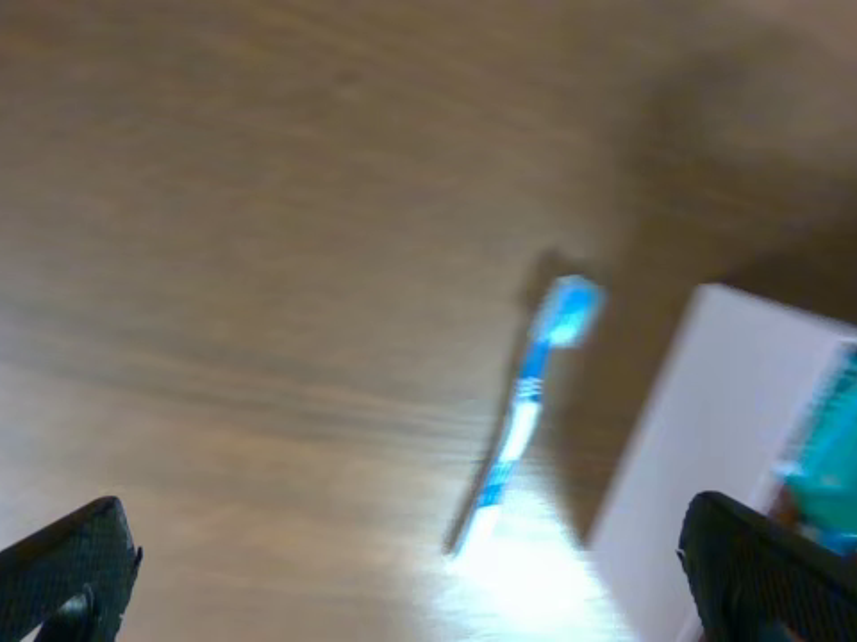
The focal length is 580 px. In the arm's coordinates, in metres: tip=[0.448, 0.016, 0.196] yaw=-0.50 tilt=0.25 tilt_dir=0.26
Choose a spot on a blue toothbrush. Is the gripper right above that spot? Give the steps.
Blue toothbrush: pixel (574, 302)
Where the gripper would land: (339, 274)
Gap right in the image ≈ 0.119 m
Gap up in the image ≈ -0.016 m
Image right, in the arm's axes = (cos(yaw), sin(yaw)) = (cos(-0.50), sin(-0.50)) = (0.878, -0.479)
Image up, in the arm's axes = (-sin(yaw), cos(yaw)) = (0.479, 0.878)
Move = gap right × image right + gap up × image up = 0.119 × (0.878, -0.479) + (-0.016) × (0.479, 0.878) = (0.097, -0.071) m
Target = tip + move = (0.448, 0.016) + (0.097, -0.071) = (0.545, -0.055) m
Length of the move = √(0.097² + (-0.071)²) = 0.120 m
Lined up (within 0.02 m)? 0.120 ≥ 0.02, so no
